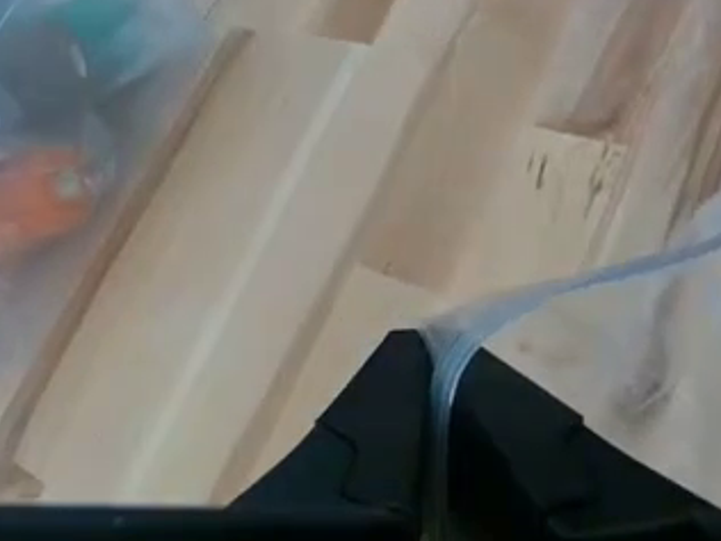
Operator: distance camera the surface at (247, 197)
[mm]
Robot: 345 mm.
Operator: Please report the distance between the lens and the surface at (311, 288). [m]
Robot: 0.314 m.
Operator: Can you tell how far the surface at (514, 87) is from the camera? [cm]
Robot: 32.3 cm.
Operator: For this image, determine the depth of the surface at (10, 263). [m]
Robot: 0.345 m.
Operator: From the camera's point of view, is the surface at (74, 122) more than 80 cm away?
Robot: No.
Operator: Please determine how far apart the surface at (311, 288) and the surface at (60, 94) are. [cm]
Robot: 15.3 cm.
